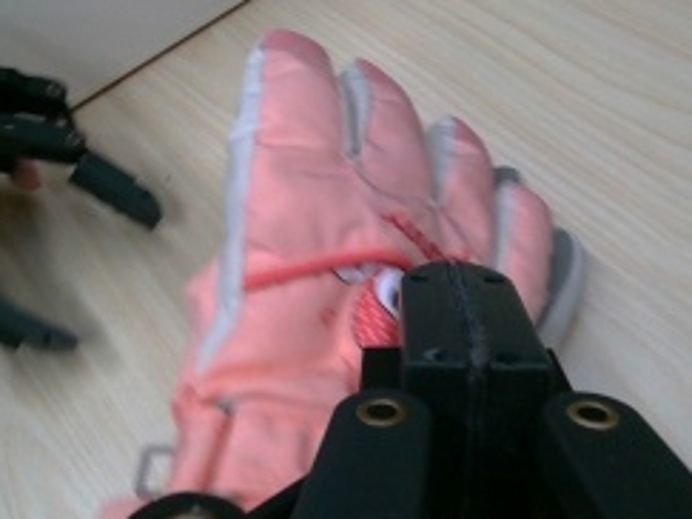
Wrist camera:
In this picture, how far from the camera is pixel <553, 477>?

65mm.

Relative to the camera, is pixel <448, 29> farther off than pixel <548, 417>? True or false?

True

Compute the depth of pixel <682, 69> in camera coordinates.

About 276mm.

